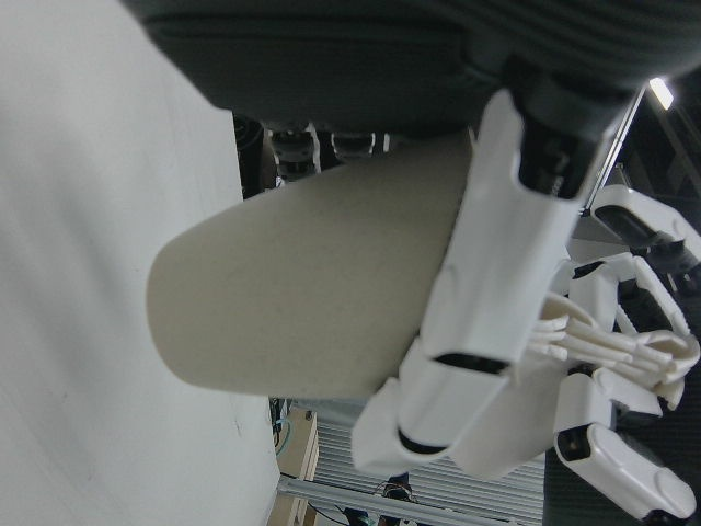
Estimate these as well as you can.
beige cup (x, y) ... (307,308)
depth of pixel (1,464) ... 32.5 cm
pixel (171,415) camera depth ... 56.8 cm
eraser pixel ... eraser not visible
